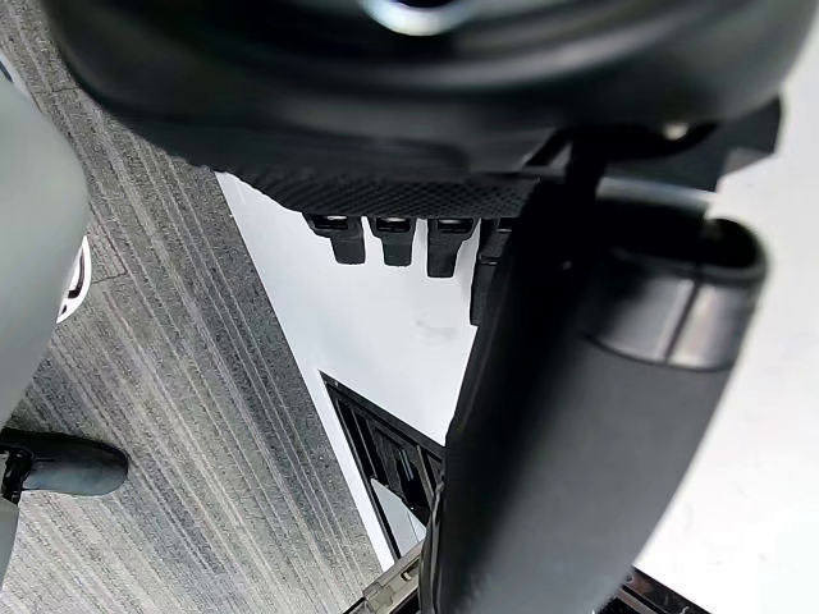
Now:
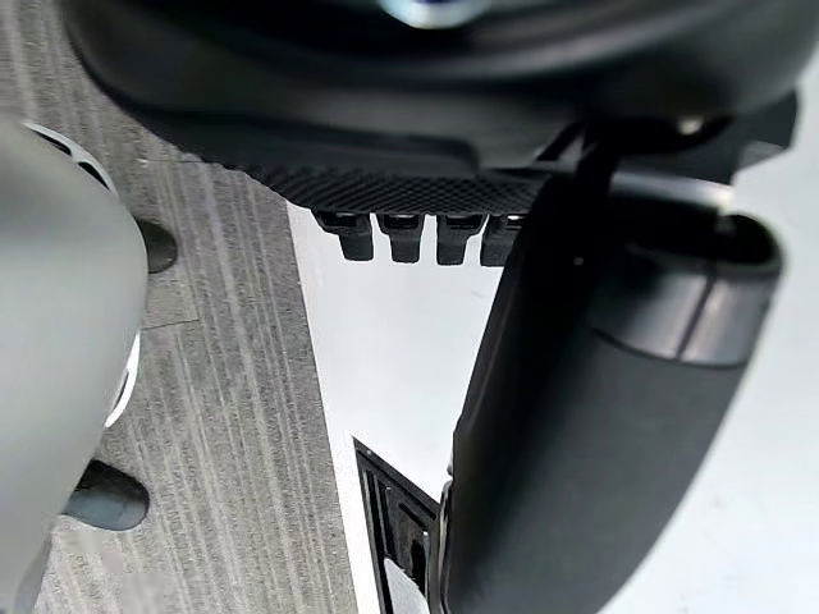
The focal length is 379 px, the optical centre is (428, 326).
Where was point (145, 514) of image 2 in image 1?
[125, 476]
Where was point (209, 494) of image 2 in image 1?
[187, 448]
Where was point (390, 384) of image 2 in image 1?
[335, 309]
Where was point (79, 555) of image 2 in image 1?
[69, 525]
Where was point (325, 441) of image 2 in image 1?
[299, 381]
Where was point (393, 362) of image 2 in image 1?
[331, 284]
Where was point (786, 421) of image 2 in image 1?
hidden
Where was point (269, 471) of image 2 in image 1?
[246, 417]
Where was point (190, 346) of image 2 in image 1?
[124, 302]
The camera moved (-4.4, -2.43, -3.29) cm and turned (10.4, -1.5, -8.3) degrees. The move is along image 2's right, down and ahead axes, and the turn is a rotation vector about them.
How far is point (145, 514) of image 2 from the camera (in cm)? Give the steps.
Match in image 1: (125, 476)
Lens distortion: small
Without the rotation = (125, 476) rotated by (-10.4, 1.5, 8.3) degrees = (92, 508)
Parallax in x = 92 - 145 = -53 px
Pixels from centre = 92 - 428 = -336 px
Depth = (focal length · move right - pixels from centre · move ahead) / parallax = (379 · (-4.4) - (-336) · (-3.29)) / (-53) = (-1667.6 - 1105.44) / (-53) = -2773.04 / (-53) = 52.3 cm
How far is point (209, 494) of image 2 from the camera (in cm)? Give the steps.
Match in image 1: (187, 448)
Lens distortion: small
Without the rotation = (187, 448) rotated by (-10.4, 1.5, 8.3) degrees = (164, 488)
Parallax in x = 164 - 209 = -45 px
Pixels from centre = 164 - 428 = -264 px
Depth = (focal length · move right - pixels from centre · move ahead) / parallax = (379 · (-4.4) - (-264) · (-3.29)) / (-45) = (-1667.6 - 868.56) / (-45) = -2536.16 / (-45) = 56.4 cm
